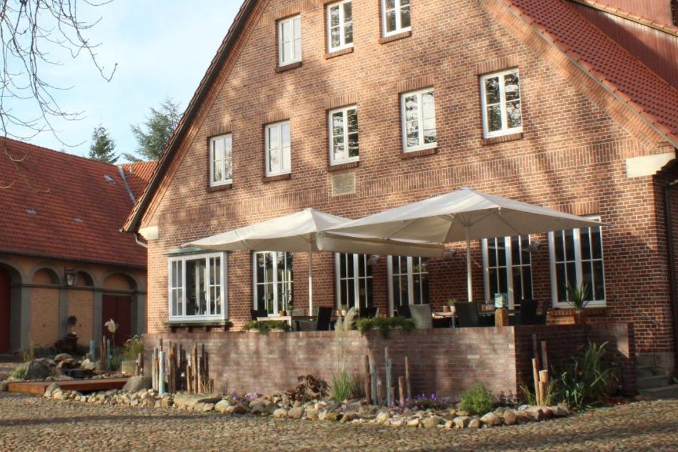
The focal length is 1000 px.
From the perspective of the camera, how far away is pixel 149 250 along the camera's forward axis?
2370 cm

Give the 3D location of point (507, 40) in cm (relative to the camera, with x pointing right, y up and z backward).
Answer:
(298, 331, -1792)

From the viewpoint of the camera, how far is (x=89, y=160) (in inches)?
1557

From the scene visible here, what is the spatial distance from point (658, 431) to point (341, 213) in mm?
9779

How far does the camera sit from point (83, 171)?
37.9 m

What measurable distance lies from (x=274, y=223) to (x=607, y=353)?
18.4ft

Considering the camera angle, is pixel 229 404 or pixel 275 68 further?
pixel 275 68

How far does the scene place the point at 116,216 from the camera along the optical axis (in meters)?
36.3

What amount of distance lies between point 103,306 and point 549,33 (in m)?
21.1

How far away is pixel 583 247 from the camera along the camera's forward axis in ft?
54.5

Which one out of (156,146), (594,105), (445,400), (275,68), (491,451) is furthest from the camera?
(156,146)

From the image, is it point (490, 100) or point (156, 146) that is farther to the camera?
point (156, 146)

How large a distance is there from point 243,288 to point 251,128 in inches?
138

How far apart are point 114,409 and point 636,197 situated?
8.65 metres

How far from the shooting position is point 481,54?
18.3m

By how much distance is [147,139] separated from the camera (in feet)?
201

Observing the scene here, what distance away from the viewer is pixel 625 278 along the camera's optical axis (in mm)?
16037

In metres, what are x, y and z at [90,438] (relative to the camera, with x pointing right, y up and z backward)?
(-2.89, -2.48, -11.61)

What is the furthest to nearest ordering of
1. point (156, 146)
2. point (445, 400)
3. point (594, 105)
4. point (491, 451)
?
point (156, 146) → point (594, 105) → point (445, 400) → point (491, 451)

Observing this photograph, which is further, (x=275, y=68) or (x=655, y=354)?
(x=275, y=68)

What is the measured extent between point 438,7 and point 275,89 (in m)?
4.32

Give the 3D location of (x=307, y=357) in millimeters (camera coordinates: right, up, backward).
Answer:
(-478, -1964, -15175)

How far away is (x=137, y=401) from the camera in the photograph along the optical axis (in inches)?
620
